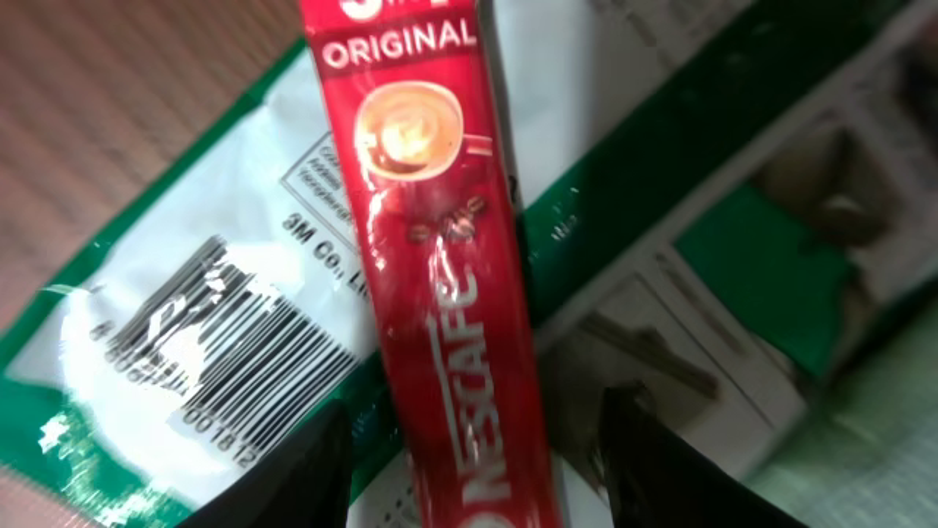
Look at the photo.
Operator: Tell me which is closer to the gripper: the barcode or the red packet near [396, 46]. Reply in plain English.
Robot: My pick is the barcode.
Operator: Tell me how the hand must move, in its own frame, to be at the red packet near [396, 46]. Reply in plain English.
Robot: Move the gripper 0.4 inches to the left, 2.8 inches up and 0.5 inches forward.
